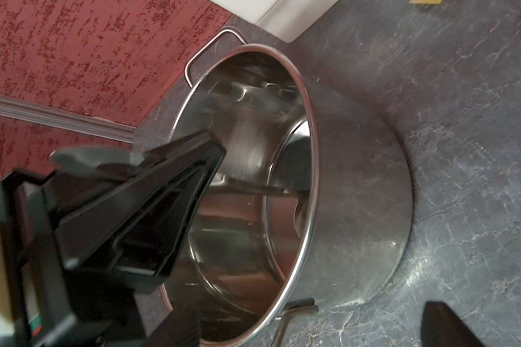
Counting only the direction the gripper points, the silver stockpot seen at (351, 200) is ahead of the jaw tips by 6 inches.
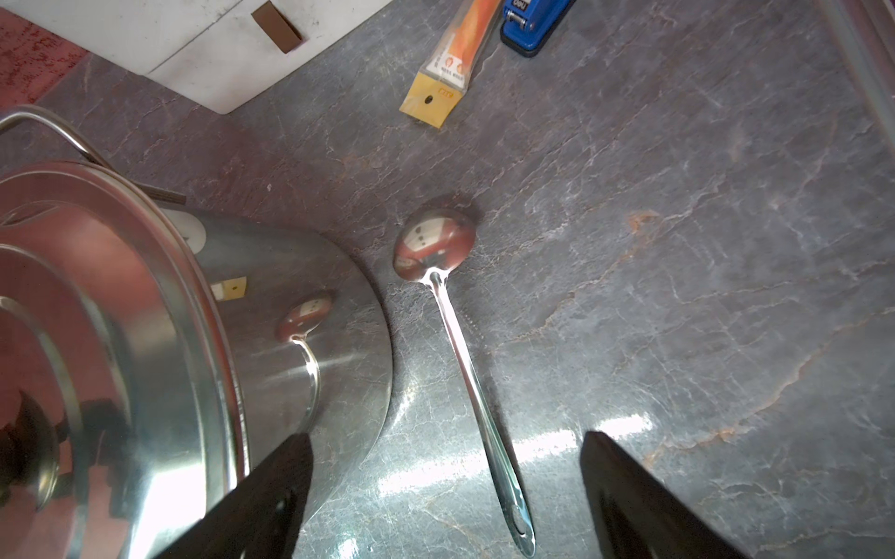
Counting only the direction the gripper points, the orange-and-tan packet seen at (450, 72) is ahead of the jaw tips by 10 inches.
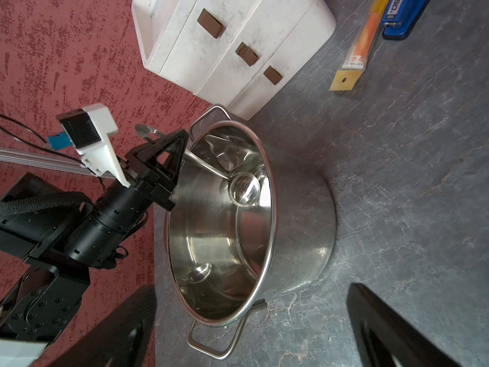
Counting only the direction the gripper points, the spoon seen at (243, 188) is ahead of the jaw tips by 13 inches.
